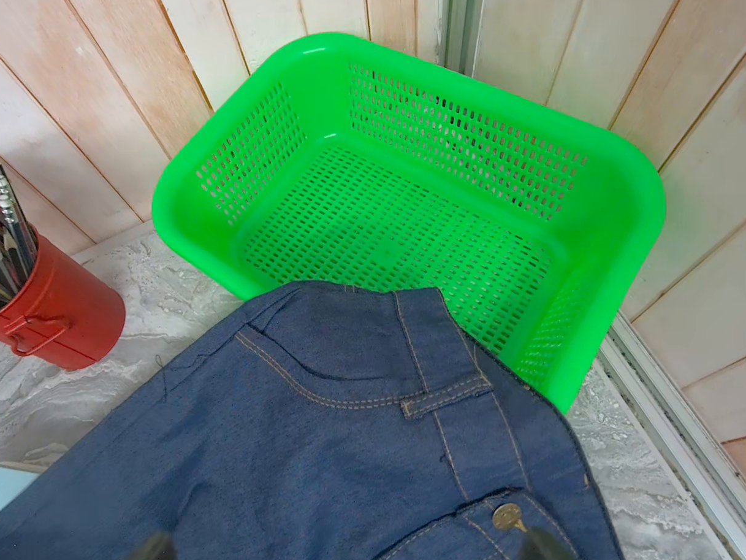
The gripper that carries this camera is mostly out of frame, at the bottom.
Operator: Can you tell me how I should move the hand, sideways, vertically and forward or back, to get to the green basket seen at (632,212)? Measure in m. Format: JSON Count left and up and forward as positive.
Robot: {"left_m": -0.207, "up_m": 0.018, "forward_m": 0.246}
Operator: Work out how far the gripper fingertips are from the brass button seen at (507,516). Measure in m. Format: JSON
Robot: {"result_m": 0.207}
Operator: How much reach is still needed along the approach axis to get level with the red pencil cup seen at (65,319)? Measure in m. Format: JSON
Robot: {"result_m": 0.269}
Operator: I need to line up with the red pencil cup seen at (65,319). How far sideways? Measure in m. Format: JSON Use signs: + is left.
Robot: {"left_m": 0.261}
